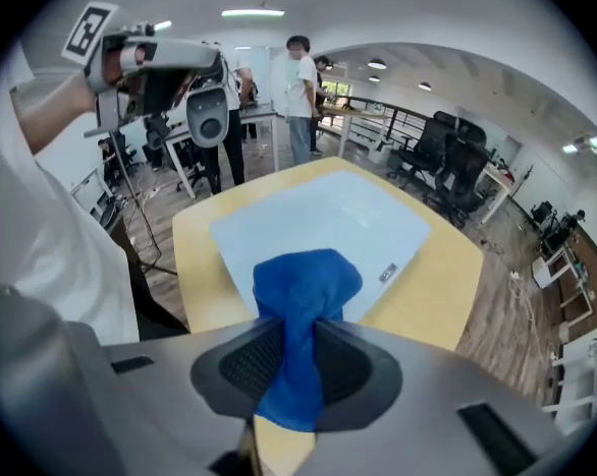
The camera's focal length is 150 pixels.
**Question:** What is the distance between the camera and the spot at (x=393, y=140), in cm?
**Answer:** 238.8

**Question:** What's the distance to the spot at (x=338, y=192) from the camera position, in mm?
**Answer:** 295

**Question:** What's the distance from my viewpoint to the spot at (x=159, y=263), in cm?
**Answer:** 109.2

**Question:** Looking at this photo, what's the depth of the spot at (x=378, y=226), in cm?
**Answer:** 24.1

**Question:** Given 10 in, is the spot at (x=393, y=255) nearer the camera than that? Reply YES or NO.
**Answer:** YES

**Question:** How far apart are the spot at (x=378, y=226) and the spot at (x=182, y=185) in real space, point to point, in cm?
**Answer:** 257.5

